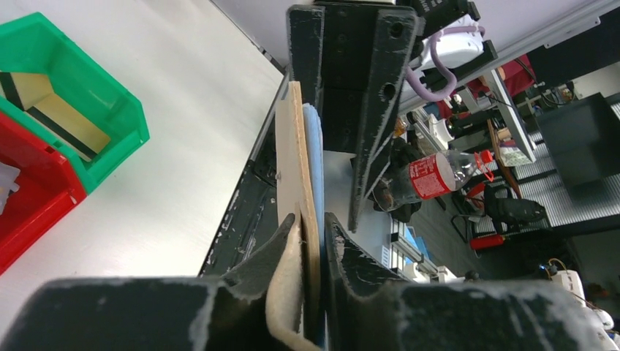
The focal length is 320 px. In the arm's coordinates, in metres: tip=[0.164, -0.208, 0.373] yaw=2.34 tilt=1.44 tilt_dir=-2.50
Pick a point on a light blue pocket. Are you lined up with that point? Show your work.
Light blue pocket: pixel (313, 145)
Where the gripper would land if lowered vertically: (99, 298)
Gap right in the image: about -0.024 m (measured in the arm's xy plane; from this camera angle, the point appears right of the landing spot)
Gap up in the image: about 0.015 m
Image right, in the arm's axes = (cos(yaw), sin(yaw)) = (cos(2.34), sin(2.34)) = (-0.696, 0.718)
Image up, in the arm's axes = (-sin(yaw), cos(yaw)) = (-0.718, -0.696)
Move = gap right * image right + gap up * image up = -0.024 * (-0.696, 0.718) + 0.015 * (-0.718, -0.696) = (0.006, -0.028) m
Target = tip + move = (0.164, -0.208) + (0.006, -0.028) = (0.170, -0.236) m
Distance to move = sqrt(0.006^2 + (-0.028)^2) = 0.029 m
Lined up (within 0.02 m)? 0.029 >= 0.02, so no
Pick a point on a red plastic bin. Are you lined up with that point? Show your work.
Red plastic bin: pixel (33, 200)
Where the gripper would land if lowered vertically: (99, 298)
Gap right in the image: about -0.096 m
Gap up in the image: about 0.095 m
Image right, in the arm's axes = (cos(yaw), sin(yaw)) = (cos(2.34), sin(2.34)) = (-0.696, 0.718)
Image up, in the arm's axes = (-sin(yaw), cos(yaw)) = (-0.718, -0.696)
Move = gap right * image right + gap up * image up = -0.096 * (-0.696, 0.718) + 0.095 * (-0.718, -0.696) = (-0.001, -0.135) m
Target = tip + move = (0.164, -0.208) + (-0.001, -0.135) = (0.163, -0.343) m
Distance to move = sqrt((-0.001)^2 + (-0.135)^2) = 0.135 m
Lined up (within 0.02 m)? 0.135 >= 0.02, so no
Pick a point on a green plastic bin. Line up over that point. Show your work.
Green plastic bin: pixel (110, 92)
Where the gripper would land if lowered vertically: (99, 298)
Gap right in the image: about -0.072 m (measured in the arm's xy plane; from this camera angle, the point appears right of the landing spot)
Gap up in the image: about 0.239 m
Image right, in the arm's axes = (cos(yaw), sin(yaw)) = (cos(2.34), sin(2.34)) = (-0.696, 0.718)
Image up, in the arm's axes = (-sin(yaw), cos(yaw)) = (-0.718, -0.696)
Move = gap right * image right + gap up * image up = -0.072 * (-0.696, 0.718) + 0.239 * (-0.718, -0.696) = (-0.121, -0.218) m
Target = tip + move = (0.164, -0.208) + (-0.121, -0.218) = (0.043, -0.426) m
Distance to move = sqrt((-0.121)^2 + (-0.218)^2) = 0.249 m
Lined up before the move (within 0.02 m)? 0.249 >= 0.02, so no
